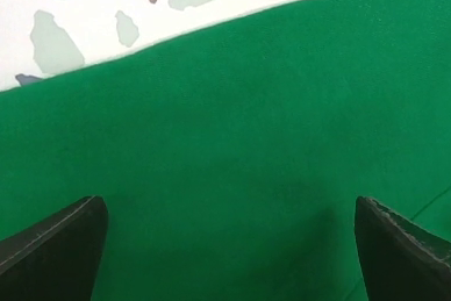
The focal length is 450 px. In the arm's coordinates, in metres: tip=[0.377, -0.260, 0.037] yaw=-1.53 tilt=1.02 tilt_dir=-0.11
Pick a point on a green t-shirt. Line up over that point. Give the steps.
Green t-shirt: pixel (444, 88)
Where the gripper would land: (219, 207)
Gap right in the image ≈ 0.098 m
Gap up in the image ≈ 0.051 m
Image right, in the arm's axes = (cos(yaw), sin(yaw)) = (cos(-1.53), sin(-1.53)) = (0.041, -0.999)
Image up, in the arm's axes = (-sin(yaw), cos(yaw)) = (0.999, 0.041)
Move = gap right × image right + gap up × image up = 0.098 × (0.041, -0.999) + 0.051 × (0.999, 0.041) = (0.055, -0.096) m
Target = tip + move = (0.377, -0.260) + (0.055, -0.096) = (0.432, -0.356) m
Distance to move = √(0.055² + (-0.096)²) = 0.111 m
Lined up to begin with (within 0.02 m)? 0.111 ≥ 0.02, so no
